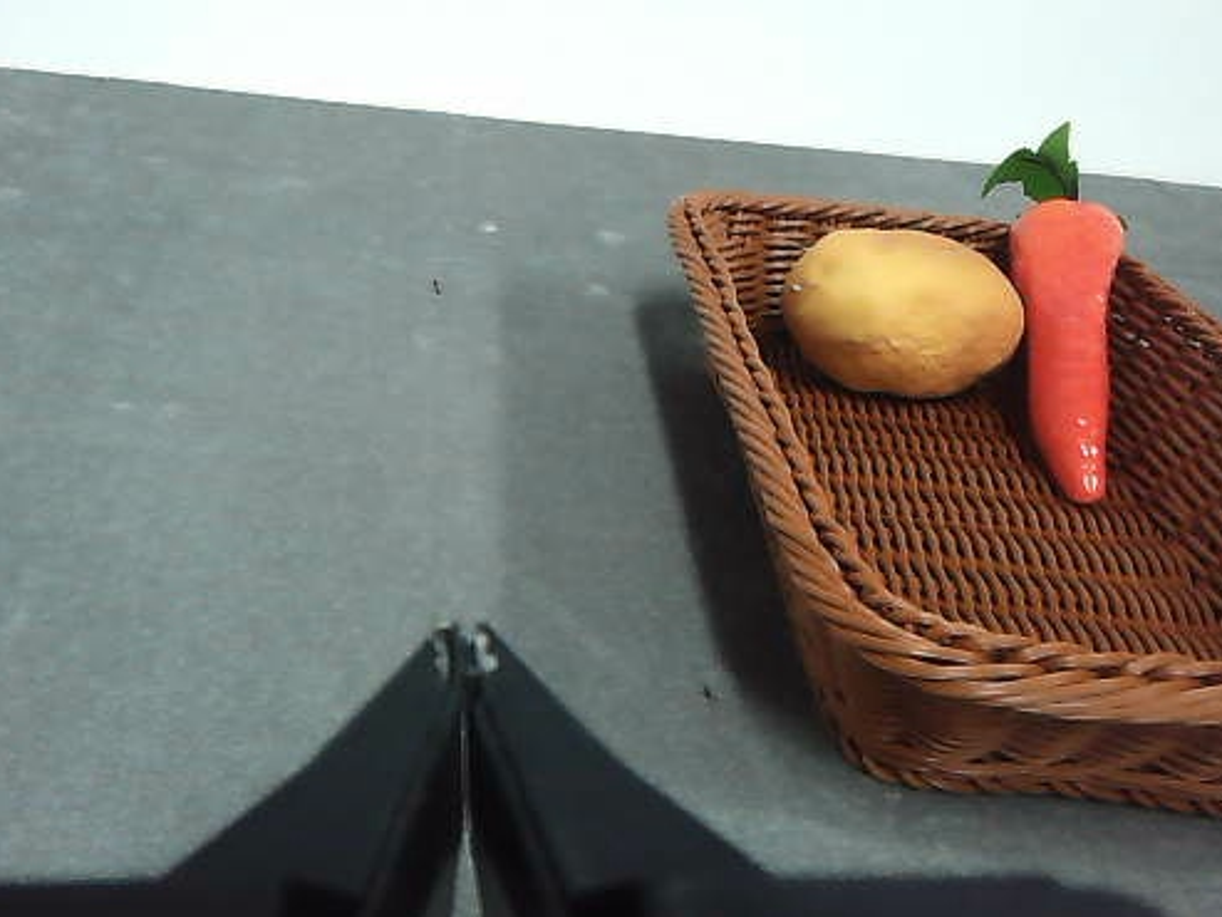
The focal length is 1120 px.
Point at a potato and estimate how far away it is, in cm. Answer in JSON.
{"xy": [896, 311], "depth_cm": 40.1}
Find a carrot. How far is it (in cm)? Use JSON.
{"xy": [1067, 241], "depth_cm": 43.2}
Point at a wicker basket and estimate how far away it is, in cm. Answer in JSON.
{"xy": [950, 643], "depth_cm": 23.8}
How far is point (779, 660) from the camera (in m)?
0.319
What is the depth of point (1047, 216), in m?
0.443
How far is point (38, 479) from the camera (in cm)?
35.1
